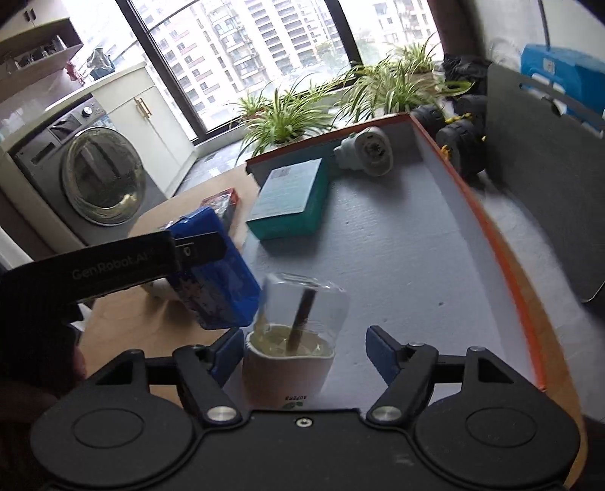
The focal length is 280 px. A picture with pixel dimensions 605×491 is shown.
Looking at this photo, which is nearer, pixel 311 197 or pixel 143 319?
pixel 311 197

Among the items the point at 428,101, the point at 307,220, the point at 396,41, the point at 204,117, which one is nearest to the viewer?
the point at 307,220

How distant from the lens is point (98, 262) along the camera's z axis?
0.08m

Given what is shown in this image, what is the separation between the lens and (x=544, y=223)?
0.51 meters

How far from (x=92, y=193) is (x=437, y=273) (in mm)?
1261

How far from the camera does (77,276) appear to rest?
75 millimetres

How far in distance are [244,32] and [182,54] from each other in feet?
1.47

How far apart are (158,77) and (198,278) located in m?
2.06

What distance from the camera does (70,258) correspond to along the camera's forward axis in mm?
73

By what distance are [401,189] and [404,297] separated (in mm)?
131

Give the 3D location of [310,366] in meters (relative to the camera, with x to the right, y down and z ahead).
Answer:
(0.003, 0.044, 0.116)

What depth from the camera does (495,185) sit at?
0.70 m

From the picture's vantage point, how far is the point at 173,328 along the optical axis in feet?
0.90

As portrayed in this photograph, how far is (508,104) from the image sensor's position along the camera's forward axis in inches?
19.55

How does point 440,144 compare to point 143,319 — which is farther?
point 440,144

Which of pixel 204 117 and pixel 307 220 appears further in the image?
pixel 204 117

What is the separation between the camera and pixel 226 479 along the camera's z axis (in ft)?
0.12

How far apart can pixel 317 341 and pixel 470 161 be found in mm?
840

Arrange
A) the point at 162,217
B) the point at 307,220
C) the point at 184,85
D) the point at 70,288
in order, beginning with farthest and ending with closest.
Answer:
the point at 184,85 → the point at 162,217 → the point at 307,220 → the point at 70,288

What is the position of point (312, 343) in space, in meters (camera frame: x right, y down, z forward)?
(0.004, 0.034, 0.119)

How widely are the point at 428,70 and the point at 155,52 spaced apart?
171.7cm

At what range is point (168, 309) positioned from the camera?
299 millimetres

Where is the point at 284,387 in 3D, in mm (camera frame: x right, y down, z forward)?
(-8, 53, 115)
